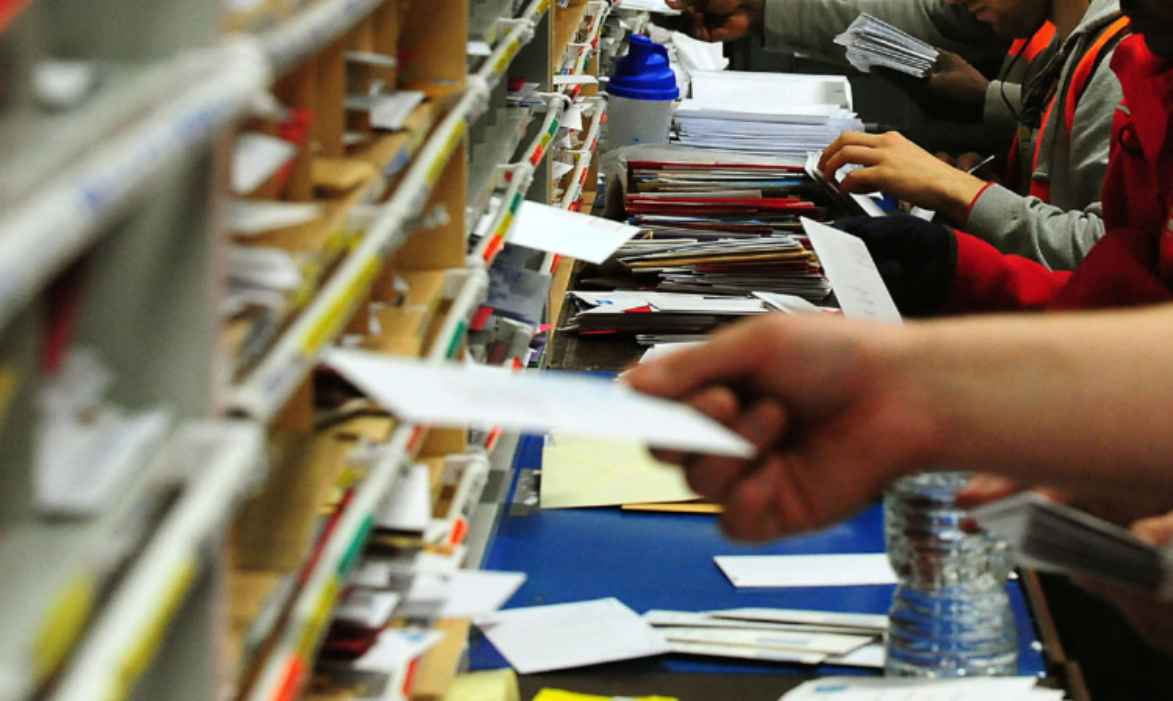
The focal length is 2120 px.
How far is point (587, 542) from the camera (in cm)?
179.4
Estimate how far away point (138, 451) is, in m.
0.982
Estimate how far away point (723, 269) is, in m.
2.380
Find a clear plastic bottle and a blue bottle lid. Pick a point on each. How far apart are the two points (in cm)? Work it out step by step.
Clear plastic bottle: pixel (945, 585), depth ≈ 162.0 cm
Blue bottle lid: pixel (643, 72), depth ≈ 299.7 cm
Gap across the image ≈ 60.4 cm
Depth gap = 299.7 - 162.0 = 137.7 cm
Straight-line distance = √(gap across the image² + depth gap²) = √(60.4² + 137.7²) = 150.4 cm
